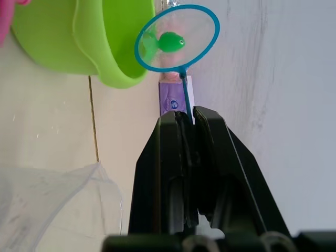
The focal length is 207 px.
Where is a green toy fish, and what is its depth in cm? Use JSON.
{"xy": [171, 42], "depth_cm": 16.1}
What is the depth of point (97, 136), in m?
0.277
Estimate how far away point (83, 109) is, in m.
0.247
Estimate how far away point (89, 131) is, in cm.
25.9
